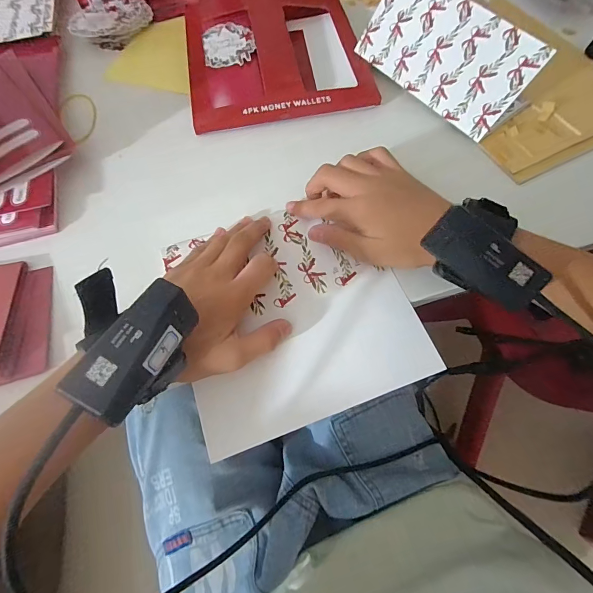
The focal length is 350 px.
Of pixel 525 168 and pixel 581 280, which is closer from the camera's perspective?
pixel 581 280

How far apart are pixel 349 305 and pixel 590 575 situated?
194mm

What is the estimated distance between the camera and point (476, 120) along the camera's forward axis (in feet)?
1.078

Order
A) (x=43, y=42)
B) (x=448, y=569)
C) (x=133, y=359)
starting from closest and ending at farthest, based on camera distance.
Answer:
(x=133, y=359)
(x=448, y=569)
(x=43, y=42)

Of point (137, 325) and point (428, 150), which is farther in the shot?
point (428, 150)

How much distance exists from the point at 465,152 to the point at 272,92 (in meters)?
0.203

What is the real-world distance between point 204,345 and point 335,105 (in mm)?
278

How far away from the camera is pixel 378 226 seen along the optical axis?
0.252 metres

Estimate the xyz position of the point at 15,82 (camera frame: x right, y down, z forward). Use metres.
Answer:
(-0.284, -0.217, 0.341)

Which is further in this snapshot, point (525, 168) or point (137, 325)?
point (525, 168)

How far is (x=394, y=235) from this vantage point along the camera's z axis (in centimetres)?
25.0

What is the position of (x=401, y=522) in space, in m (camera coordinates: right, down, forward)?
(0.095, 0.205, 0.337)

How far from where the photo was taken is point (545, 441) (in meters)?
0.695

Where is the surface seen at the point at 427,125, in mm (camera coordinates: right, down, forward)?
(132, -174, 347)

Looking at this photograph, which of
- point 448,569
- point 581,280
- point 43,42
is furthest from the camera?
point 43,42

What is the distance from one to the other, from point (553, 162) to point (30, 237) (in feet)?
1.580

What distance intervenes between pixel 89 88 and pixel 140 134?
0.094 m

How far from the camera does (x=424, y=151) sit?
13.71 inches

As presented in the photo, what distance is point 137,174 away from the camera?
1.125 feet

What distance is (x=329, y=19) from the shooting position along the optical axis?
400mm

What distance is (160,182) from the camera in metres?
0.345

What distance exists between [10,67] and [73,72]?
58 mm

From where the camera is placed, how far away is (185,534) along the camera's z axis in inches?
12.69
